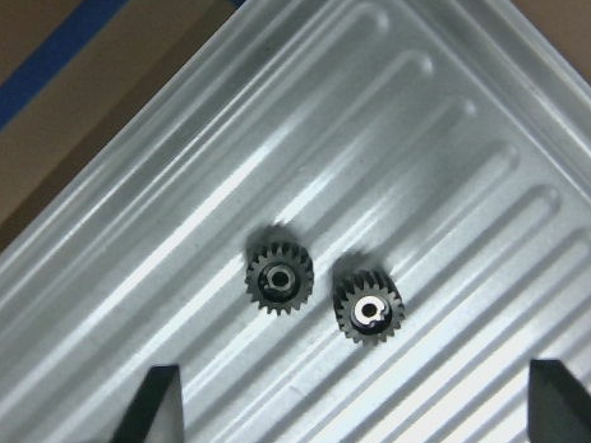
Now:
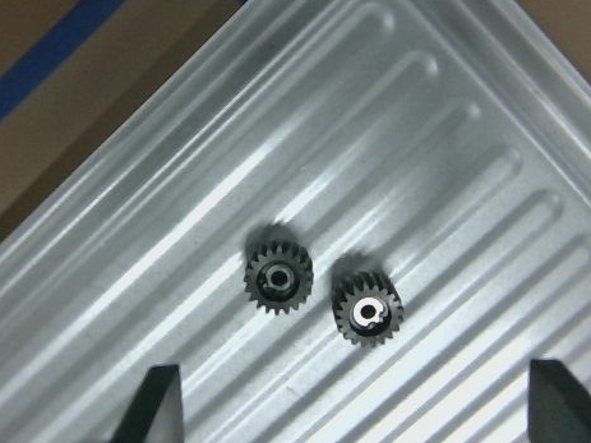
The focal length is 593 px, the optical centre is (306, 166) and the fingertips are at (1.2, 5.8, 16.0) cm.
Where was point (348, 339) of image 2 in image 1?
[350, 338]
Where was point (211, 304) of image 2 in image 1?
[213, 306]
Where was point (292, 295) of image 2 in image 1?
[294, 295]
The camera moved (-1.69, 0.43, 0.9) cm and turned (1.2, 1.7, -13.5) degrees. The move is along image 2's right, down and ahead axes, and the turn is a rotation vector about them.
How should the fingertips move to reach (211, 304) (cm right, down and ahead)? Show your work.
Same point in image 1: (213, 306)
Lens distortion: small
Corrected for the turn = (213, 306) rotated by (-1.2, -1.7, 13.5) degrees = (163, 292)
Disparity in x = 163 - 211 = -48 px
Pixels from centre = 163 - 306 = -143 px
Depth = (focal length * move right - pixels from centre * move ahead) / disparity = (593 * (-1.69) - (-143) * 0.9) / (-48) = (-1002.17 - (-128.7)) / (-48) = -873.47 / (-48) = 18.2 cm
Right of the camera = (x - centre x) * depth / focal length = (211 - 306) * 18.2 / 593 = -2.9 cm
Down from the camera = (y - centre y) * depth / focal length = (304 - 166) * 18.2 / 593 = 4.2 cm
Offset = (right, down, depth) - fingertips = (-2.9, 4.2, 18.2) - (1.2, 5.8, 16.0) = (-4.1, -1.6, 2.2) cm
Would closing now pinch that exact spot? no
